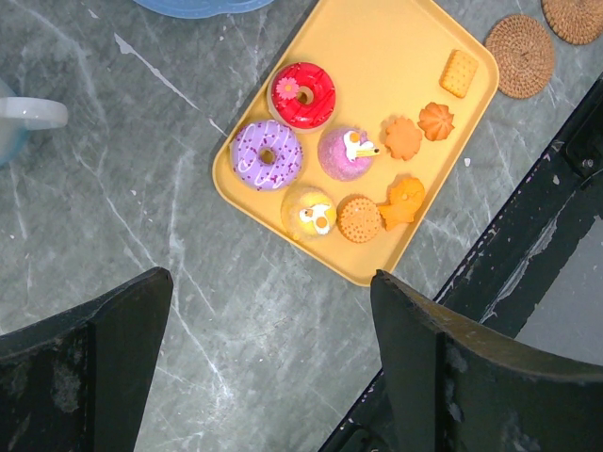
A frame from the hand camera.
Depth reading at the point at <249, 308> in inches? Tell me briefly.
Somewhere near 16.3 in.
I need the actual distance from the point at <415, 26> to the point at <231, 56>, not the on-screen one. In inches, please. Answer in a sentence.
That's roughly 8.2 in.
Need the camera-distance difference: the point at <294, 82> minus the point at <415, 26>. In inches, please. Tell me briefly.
-2.9 in.
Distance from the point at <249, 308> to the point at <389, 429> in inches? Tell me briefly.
Around 8.6 in, point to point.
